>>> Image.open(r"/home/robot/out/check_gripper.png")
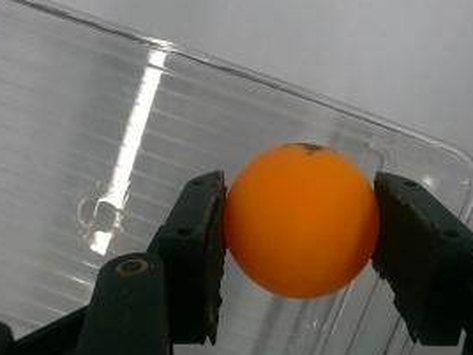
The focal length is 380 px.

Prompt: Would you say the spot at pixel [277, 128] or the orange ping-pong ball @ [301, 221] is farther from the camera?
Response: Comparing how far the spot at pixel [277, 128] and the orange ping-pong ball @ [301, 221] are from the camera, the farther is the spot at pixel [277, 128].

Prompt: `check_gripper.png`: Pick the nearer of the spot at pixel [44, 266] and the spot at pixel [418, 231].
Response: In the comparison between the spot at pixel [44, 266] and the spot at pixel [418, 231], the closer to the camera is the spot at pixel [418, 231].

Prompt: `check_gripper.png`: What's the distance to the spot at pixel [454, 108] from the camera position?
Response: The spot at pixel [454, 108] is at a depth of 0.173 metres.

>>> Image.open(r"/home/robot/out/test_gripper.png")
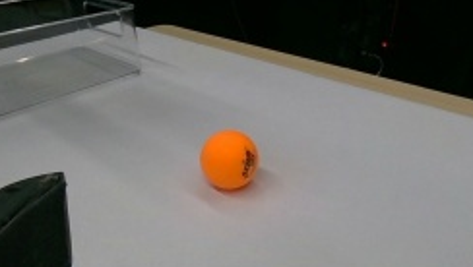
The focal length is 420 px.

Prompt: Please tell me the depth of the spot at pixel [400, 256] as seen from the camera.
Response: The distance from the camera to the spot at pixel [400, 256] is 0.233 metres.

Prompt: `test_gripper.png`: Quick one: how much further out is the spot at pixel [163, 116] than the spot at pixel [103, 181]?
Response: Subtracting the depth of the spot at pixel [103, 181] from that of the spot at pixel [163, 116] gives 0.092 metres.

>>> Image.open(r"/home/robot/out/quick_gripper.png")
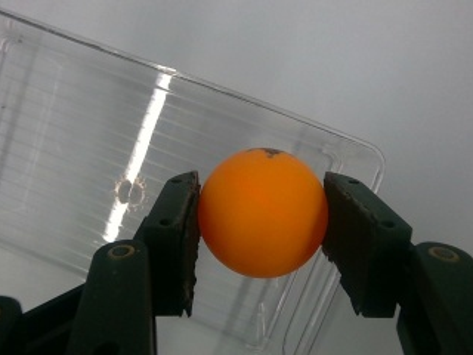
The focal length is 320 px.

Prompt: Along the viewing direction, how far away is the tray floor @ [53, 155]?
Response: The depth at the tray floor @ [53, 155] is 0.238 metres.

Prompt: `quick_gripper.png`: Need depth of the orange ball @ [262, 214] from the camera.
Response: The camera sees the orange ball @ [262, 214] at a depth of 0.077 metres.

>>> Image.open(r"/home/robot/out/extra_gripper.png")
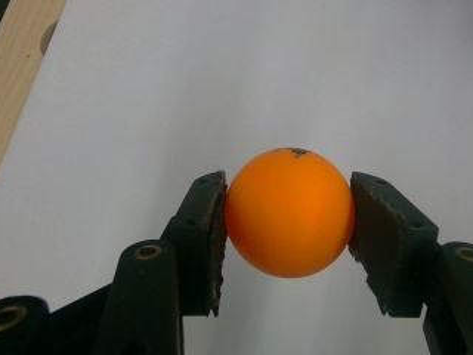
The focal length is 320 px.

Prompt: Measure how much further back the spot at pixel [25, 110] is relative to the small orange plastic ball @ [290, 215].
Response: The range offset of the spot at pixel [25, 110] beyond the small orange plastic ball @ [290, 215] is 0.236 metres.

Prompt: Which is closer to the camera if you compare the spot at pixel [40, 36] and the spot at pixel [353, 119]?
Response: Of the spot at pixel [40, 36] and the spot at pixel [353, 119], the shallower in depth is the spot at pixel [353, 119].

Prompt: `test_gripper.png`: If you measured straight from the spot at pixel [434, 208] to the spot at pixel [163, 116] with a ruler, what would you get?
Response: Between the spot at pixel [434, 208] and the spot at pixel [163, 116], the distance is 0.241 metres.

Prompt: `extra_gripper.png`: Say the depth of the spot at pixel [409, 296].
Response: The depth at the spot at pixel [409, 296] is 0.069 metres.

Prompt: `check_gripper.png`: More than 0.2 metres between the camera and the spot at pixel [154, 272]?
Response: No.

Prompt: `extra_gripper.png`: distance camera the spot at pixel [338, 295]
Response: From where the picture was taken, the spot at pixel [338, 295] is about 0.208 metres away.

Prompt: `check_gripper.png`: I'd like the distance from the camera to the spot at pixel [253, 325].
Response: Seen from the camera, the spot at pixel [253, 325] lies at a depth of 0.200 metres.

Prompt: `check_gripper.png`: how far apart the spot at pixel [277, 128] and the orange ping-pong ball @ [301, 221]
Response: The direct distance between the spot at pixel [277, 128] and the orange ping-pong ball @ [301, 221] works out to 0.113 metres.

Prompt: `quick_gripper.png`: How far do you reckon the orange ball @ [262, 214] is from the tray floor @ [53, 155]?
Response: Between the orange ball @ [262, 214] and the tray floor @ [53, 155], the distance is 0.217 metres.

